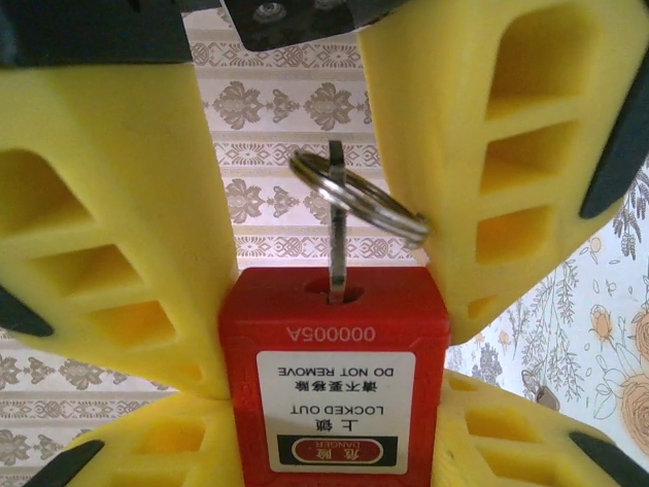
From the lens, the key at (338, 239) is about 7.3 centimetres away.
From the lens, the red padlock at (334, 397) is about 7.0 centimetres away.
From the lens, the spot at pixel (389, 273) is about 7.8 centimetres away.
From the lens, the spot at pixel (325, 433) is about 7.3 centimetres away.
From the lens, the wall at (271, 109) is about 59.4 centimetres away.
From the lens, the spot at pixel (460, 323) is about 6.8 centimetres away.
